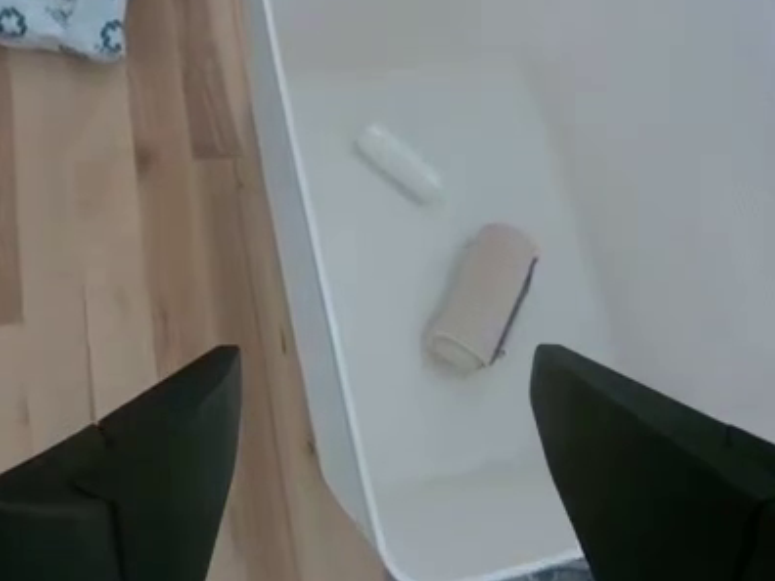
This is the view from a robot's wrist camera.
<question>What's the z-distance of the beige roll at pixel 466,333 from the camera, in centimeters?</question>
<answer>46.0 centimeters</answer>
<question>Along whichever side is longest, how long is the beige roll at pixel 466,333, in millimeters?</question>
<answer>117 millimeters</answer>
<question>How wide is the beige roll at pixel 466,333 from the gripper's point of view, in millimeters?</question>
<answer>52 millimeters</answer>
